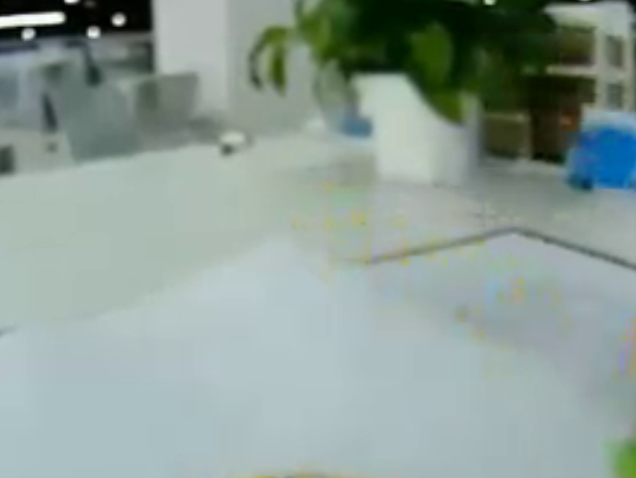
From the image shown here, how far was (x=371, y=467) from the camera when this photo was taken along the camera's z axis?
141 mm

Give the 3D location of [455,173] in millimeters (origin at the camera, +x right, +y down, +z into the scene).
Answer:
(165, -78, 596)

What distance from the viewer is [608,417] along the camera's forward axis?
0.15m

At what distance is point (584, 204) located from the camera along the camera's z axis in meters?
0.46

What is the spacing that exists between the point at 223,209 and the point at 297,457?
36.2cm

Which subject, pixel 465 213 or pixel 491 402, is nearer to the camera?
pixel 491 402

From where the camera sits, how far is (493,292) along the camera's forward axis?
26.7cm

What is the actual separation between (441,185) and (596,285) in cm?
31.4

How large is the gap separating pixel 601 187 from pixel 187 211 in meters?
0.45

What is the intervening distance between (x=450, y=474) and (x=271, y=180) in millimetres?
523

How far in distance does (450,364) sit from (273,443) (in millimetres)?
82

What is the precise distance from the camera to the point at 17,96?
4.29 metres

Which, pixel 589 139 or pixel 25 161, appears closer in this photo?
pixel 589 139

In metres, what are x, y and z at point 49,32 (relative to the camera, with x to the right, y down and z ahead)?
(-2.689, -2.120, 4.377)

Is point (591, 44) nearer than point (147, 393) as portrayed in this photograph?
No

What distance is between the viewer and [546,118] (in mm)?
642

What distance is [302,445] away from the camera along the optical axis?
15.2 centimetres

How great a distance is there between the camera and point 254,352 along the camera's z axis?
211 millimetres

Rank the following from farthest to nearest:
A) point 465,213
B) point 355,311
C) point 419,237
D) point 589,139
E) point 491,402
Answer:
point 589,139, point 465,213, point 419,237, point 355,311, point 491,402

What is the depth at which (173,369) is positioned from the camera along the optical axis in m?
0.20

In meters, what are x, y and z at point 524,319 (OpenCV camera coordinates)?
(0.101, 0.039, 0.234)

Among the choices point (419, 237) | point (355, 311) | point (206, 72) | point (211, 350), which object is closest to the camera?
point (211, 350)

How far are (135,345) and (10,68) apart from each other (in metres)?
5.25
